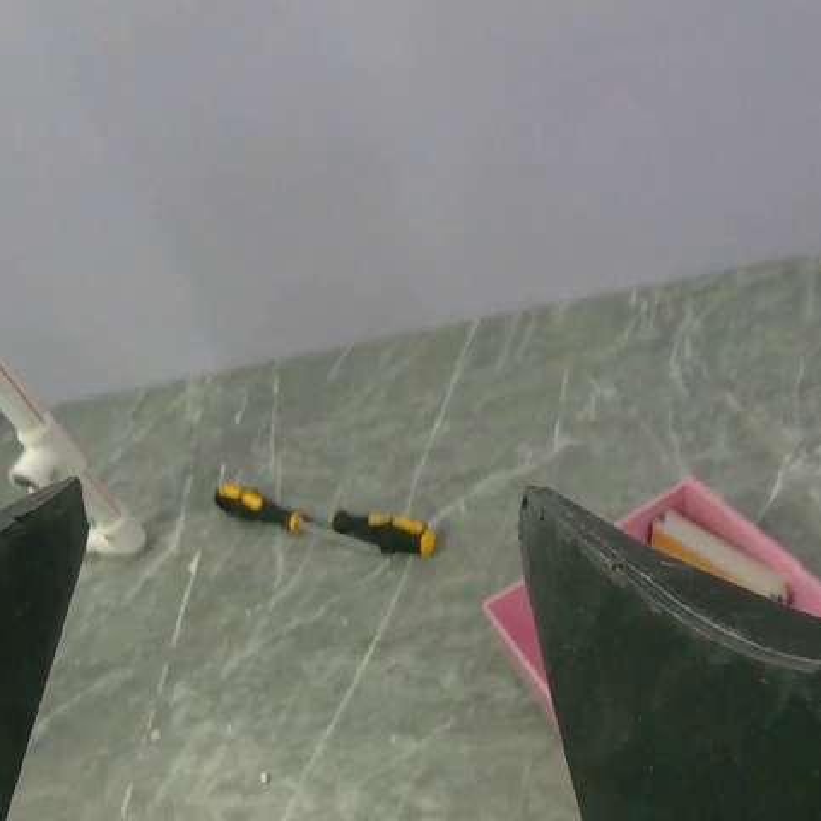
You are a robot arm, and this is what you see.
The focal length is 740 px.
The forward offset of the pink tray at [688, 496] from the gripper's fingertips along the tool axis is 19.5 cm.
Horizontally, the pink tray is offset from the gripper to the right.
